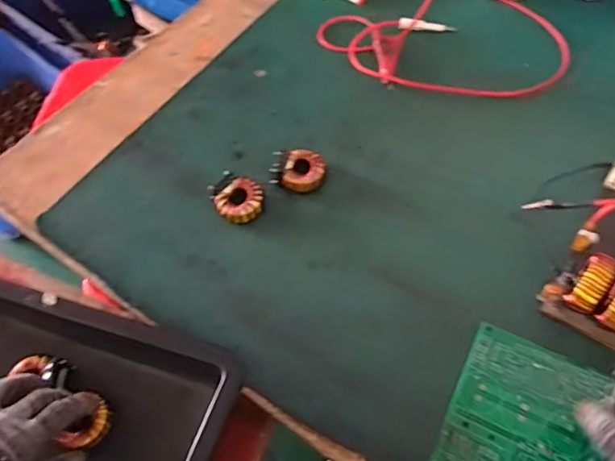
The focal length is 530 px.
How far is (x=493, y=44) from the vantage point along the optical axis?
0.69 m

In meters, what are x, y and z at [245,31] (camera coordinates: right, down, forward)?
(-0.086, -0.275, 0.734)

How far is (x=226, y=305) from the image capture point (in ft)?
1.66

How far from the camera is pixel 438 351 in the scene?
0.48m

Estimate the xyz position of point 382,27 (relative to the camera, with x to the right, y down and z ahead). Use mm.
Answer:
(98, -266, 697)

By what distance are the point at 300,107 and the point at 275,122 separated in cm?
3.6

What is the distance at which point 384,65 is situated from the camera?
0.66 metres

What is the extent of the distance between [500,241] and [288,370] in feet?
0.80

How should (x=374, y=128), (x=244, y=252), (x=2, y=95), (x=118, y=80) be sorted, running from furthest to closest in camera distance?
(x=2, y=95) > (x=118, y=80) > (x=374, y=128) > (x=244, y=252)

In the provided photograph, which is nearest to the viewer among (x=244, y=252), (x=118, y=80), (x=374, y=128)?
(x=244, y=252)

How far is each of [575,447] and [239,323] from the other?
0.971ft

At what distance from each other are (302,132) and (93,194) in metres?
0.24

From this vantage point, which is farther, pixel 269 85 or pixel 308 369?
pixel 269 85

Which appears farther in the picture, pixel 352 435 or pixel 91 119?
pixel 91 119

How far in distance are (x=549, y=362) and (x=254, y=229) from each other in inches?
11.90

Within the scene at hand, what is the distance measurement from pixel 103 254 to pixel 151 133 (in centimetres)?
17.3

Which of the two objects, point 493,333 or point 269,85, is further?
point 269,85

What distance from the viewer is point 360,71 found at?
0.66 m

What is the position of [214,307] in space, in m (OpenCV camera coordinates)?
(-0.088, 0.073, 0.506)

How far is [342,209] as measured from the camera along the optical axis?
57.0 centimetres

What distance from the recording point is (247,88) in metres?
0.67

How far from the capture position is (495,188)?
0.57 metres

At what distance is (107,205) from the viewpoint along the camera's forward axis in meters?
0.57
